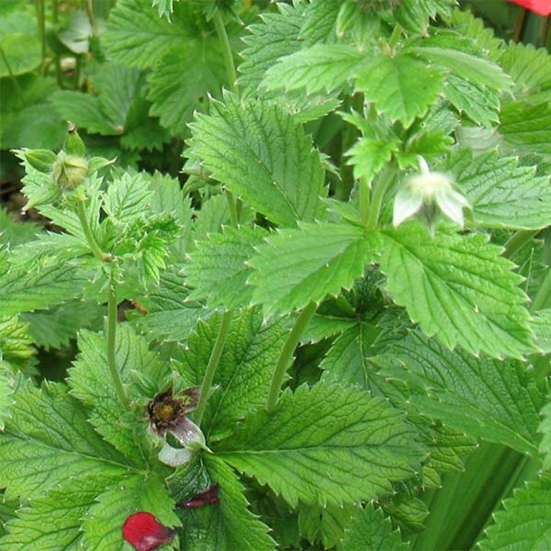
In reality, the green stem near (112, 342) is 0.1 in wide.
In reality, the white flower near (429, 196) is 0.6 in wide.
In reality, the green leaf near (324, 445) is 1.4 in wide.
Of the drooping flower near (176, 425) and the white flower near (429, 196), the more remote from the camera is the drooping flower.
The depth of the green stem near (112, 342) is 14.6 in.
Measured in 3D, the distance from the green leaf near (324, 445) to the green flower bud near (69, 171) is 4.2 in.
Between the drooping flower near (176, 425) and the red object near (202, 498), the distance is 0.9 in.
